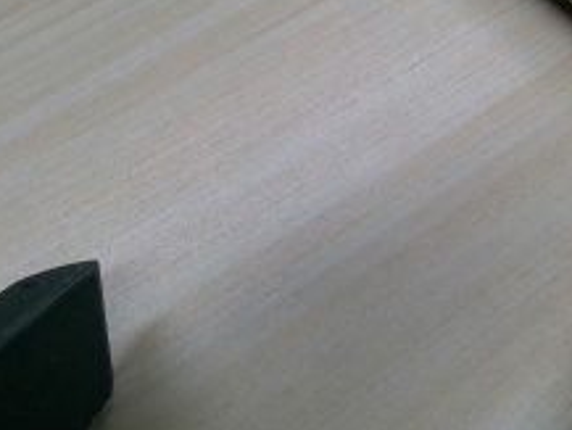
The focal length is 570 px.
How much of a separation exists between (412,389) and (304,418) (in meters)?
0.02

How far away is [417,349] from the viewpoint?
0.10 metres

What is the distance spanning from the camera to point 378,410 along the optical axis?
0.09 meters

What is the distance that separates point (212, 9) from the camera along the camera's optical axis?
0.446ft

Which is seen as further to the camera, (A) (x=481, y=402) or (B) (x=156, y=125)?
(B) (x=156, y=125)

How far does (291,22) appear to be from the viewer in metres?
0.13

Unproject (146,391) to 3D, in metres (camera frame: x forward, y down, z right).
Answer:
(0.099, 0.030, -0.024)

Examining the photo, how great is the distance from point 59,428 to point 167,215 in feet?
0.16

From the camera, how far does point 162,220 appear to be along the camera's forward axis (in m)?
0.11

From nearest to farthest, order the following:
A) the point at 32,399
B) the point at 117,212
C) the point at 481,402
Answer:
1. the point at 32,399
2. the point at 481,402
3. the point at 117,212

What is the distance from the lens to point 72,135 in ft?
0.40

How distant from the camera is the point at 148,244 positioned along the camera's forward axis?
11.1 cm

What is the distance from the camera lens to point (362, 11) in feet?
0.43

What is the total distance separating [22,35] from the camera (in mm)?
136

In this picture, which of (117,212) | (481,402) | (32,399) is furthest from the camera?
(117,212)

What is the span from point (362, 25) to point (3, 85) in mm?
80

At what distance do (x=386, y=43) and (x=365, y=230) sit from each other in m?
0.05

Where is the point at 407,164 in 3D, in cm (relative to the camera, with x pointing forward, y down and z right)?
(11.4, -1.0, 2.5)

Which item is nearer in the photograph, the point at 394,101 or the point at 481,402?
the point at 481,402

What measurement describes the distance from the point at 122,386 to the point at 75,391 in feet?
0.08

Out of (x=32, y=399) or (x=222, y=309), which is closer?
(x=32, y=399)

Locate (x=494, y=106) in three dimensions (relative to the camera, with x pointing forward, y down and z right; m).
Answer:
(0.119, -0.023, 0.044)

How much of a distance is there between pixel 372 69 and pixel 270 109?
2.4 cm
